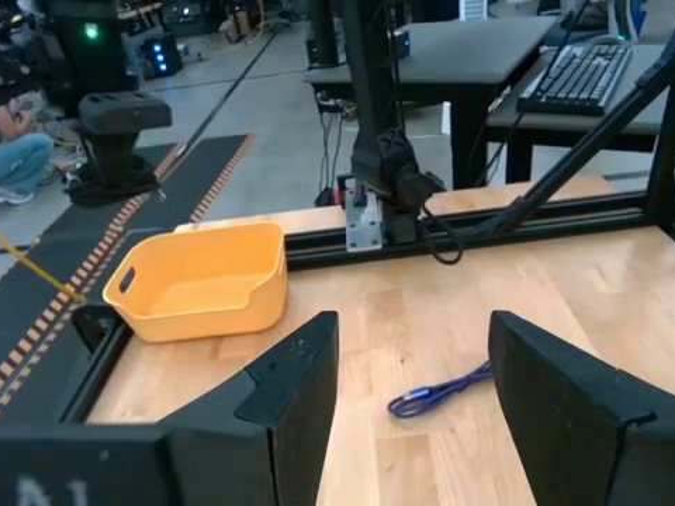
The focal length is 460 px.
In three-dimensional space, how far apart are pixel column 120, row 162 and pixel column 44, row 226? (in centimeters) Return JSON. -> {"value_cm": 300.6}
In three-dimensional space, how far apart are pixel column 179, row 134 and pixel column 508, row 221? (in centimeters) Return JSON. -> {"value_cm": 395.7}
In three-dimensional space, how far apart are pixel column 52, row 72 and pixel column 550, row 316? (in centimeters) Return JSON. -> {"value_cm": 52.1}
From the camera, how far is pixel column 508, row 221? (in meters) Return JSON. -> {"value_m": 0.612}
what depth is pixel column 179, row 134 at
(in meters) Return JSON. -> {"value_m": 4.088}
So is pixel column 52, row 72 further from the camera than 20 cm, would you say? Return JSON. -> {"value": true}
